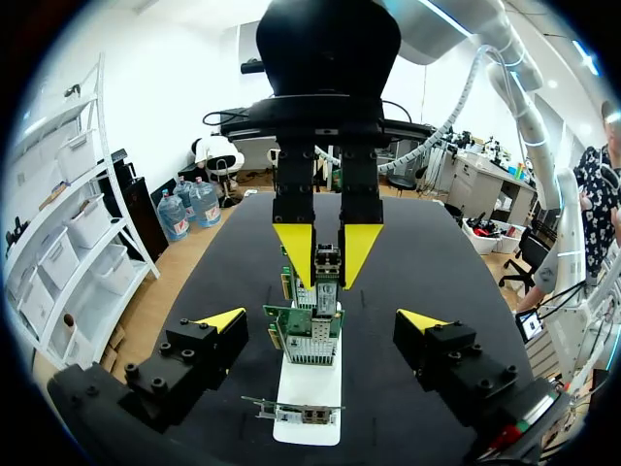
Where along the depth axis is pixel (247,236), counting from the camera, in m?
The depth is 0.476 metres.

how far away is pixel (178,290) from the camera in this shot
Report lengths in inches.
Approximately 46.1 inches.

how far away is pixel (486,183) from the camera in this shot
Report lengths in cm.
I'd estimate 138.6 centimetres.

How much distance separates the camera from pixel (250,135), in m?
Maybe 0.119 metres.

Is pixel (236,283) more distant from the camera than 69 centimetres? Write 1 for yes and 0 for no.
0

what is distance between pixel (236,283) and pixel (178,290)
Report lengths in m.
The distance is about 1.220 metres.

